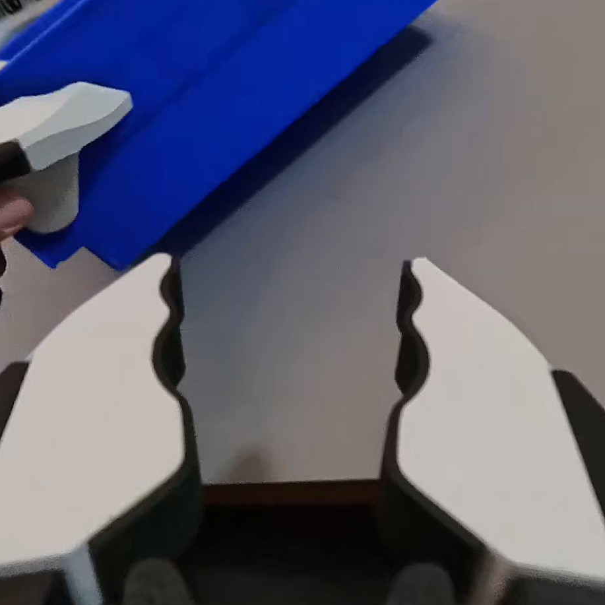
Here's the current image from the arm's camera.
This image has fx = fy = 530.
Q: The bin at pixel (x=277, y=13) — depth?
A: About 24.2 cm.
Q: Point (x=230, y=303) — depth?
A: About 27.3 cm.
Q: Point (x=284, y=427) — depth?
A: About 22.0 cm.
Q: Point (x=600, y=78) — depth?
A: About 25.0 cm.
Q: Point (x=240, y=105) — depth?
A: About 25.9 cm.
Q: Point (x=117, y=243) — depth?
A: About 26.7 cm.
